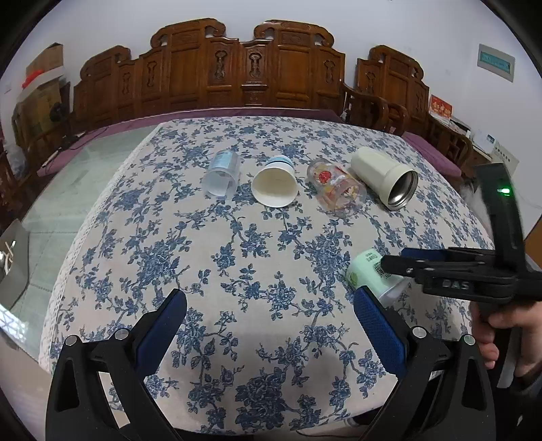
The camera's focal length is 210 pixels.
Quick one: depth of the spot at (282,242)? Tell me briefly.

Roughly 28.8 centimetres from the viewpoint.

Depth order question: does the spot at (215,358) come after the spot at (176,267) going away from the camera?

No.

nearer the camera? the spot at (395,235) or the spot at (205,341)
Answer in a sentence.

It's the spot at (205,341).

